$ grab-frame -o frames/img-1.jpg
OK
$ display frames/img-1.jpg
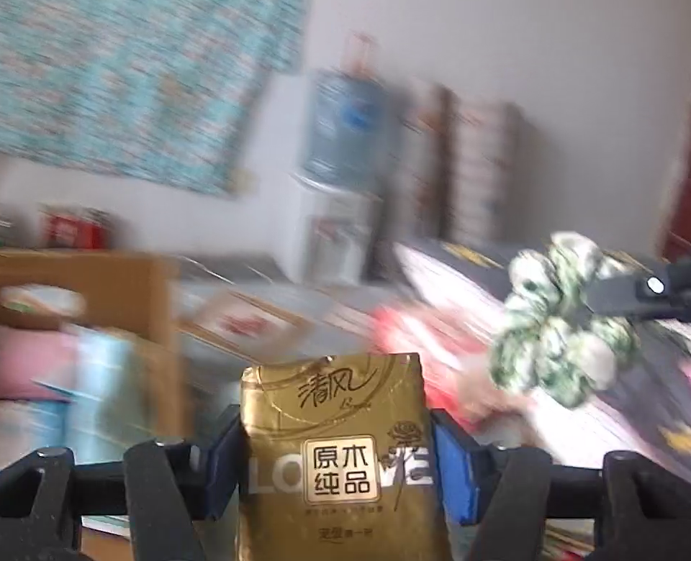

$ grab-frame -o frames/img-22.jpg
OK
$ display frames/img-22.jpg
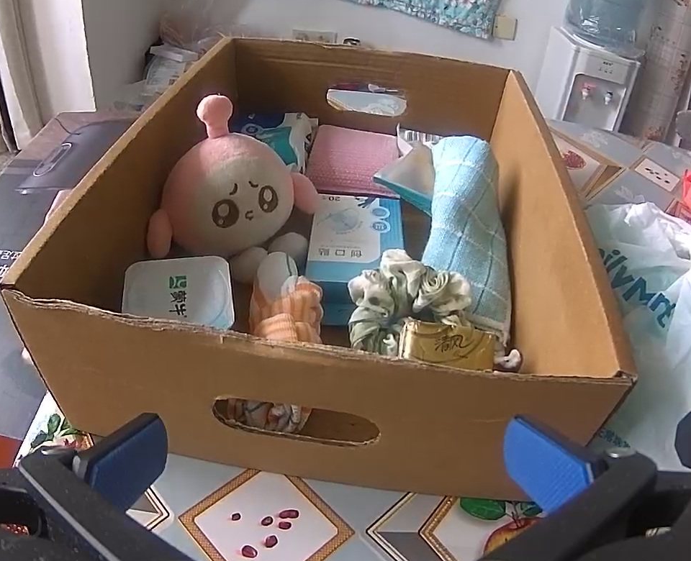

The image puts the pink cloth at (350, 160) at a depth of 0.467 m.
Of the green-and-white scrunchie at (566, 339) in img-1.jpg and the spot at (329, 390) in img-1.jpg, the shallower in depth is the spot at (329, 390) in img-1.jpg.
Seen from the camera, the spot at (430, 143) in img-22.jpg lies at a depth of 0.488 m.
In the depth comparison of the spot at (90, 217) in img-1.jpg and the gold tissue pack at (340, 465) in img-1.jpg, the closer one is the gold tissue pack at (340, 465) in img-1.jpg.
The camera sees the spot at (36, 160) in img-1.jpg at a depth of 1.662 m.
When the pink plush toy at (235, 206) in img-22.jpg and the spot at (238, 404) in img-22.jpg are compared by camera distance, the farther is the pink plush toy at (235, 206) in img-22.jpg.
